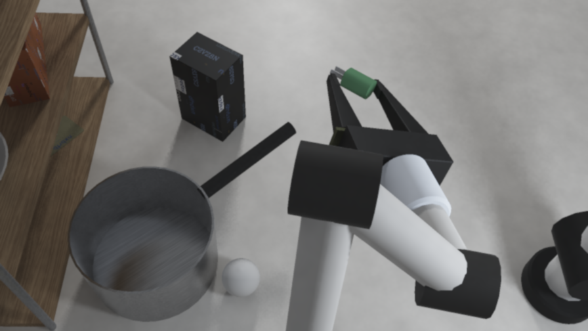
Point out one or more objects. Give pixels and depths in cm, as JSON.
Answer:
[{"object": "pot", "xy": [153, 236], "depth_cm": 89.9}, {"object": "charger", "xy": [355, 81], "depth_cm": 68.0}, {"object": "box", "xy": [209, 85], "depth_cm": 90.4}]

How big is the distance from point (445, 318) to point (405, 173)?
1.327ft

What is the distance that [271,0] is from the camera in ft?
4.07

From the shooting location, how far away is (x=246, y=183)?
3.172 feet

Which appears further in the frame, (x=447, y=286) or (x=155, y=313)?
(x=155, y=313)

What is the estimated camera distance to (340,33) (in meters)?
1.19

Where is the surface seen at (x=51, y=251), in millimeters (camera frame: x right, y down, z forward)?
(-373, 132, 867)

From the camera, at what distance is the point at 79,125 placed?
1007 millimetres

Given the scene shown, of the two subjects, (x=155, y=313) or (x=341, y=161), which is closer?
(x=341, y=161)

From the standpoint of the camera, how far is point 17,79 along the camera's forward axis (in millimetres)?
791

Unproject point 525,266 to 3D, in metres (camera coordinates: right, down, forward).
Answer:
(0.361, 0.158, 0.877)

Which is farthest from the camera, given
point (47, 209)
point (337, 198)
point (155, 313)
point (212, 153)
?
point (212, 153)

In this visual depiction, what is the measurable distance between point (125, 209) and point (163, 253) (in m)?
0.10

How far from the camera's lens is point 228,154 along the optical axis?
1000mm

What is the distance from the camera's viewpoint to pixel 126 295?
28.85 inches

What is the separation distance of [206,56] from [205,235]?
289 mm

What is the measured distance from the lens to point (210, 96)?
3.038 feet

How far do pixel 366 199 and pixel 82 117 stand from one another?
2.584 feet
